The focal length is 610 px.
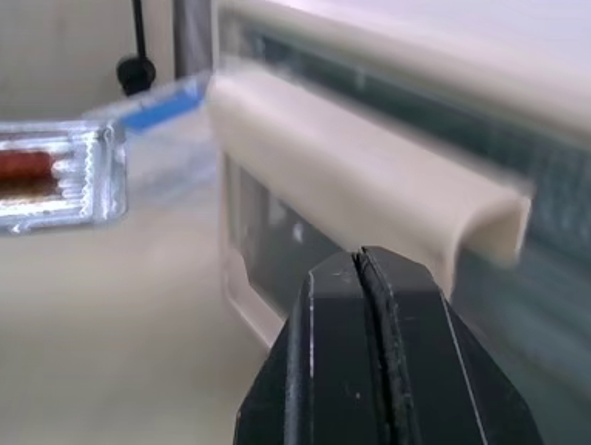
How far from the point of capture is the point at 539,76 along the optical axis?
0.159 metres

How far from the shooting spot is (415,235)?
0.155 meters

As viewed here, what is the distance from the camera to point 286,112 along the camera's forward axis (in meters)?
0.224

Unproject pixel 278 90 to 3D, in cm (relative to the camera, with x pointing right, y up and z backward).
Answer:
(-0.7, 5.3, -24.6)

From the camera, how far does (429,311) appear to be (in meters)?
0.072

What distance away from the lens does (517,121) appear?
17.1cm

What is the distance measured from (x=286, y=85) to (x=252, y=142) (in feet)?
0.112

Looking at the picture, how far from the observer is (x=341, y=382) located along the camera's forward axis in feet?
0.209

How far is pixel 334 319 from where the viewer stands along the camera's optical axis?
2.87 inches

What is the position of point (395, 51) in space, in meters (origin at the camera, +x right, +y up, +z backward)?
(0.033, 0.057, -0.201)

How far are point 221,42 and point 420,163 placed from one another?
0.497 ft

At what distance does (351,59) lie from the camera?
22.5cm

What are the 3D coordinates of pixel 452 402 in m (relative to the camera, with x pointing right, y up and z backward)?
(0.016, -0.018, -0.061)

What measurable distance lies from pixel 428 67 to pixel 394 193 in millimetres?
50

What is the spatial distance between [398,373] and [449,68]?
138 mm

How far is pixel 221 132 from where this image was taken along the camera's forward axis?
25.9cm
